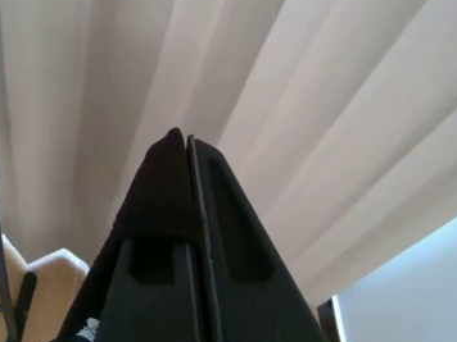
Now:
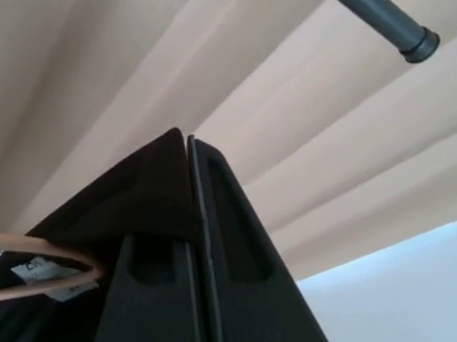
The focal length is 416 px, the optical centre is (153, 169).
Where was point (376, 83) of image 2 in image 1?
[413, 7]
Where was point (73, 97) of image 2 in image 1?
[113, 108]
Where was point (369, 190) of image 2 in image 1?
[456, 129]
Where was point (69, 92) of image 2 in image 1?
[108, 104]
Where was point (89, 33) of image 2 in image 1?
[105, 44]
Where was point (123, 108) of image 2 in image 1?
[161, 106]
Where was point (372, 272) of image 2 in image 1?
out of view
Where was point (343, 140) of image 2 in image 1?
[401, 80]
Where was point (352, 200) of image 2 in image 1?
[441, 145]
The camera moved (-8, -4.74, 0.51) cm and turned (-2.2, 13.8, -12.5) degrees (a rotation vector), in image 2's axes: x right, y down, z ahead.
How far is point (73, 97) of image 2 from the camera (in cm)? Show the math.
Same point in image 1: (113, 108)
Lens distortion: small
Corrected for the turn = (113, 108) rotated by (2.2, -13.8, 12.5) degrees = (25, 69)
Shift in x = 25 - 73 = -48 px
Pixels from centre = 25 - 153 = -128 px
Depth = (focal length * move right - pixels from centre * move ahead) / shift = (416 * (-8) - (-128) * 0.51) / (-48) = (-3328 - (-65.28)) / (-48) = -3262.72 / (-48) = 68.0 cm
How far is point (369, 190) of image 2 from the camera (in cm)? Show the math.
Same point in image 1: (456, 129)
Lens distortion: too large to triangulate
Depth ≈ 86.6 cm
